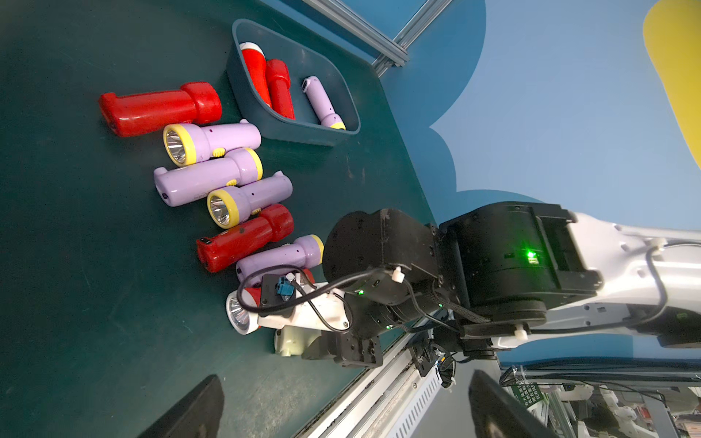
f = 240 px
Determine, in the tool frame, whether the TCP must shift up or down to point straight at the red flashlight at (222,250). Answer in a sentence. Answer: It's down in the gripper's frame.
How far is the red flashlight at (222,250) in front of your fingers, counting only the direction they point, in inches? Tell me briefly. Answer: 6.9 in.
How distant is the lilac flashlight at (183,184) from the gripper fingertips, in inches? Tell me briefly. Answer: roughly 10.3 in
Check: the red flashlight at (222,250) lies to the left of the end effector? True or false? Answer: True.
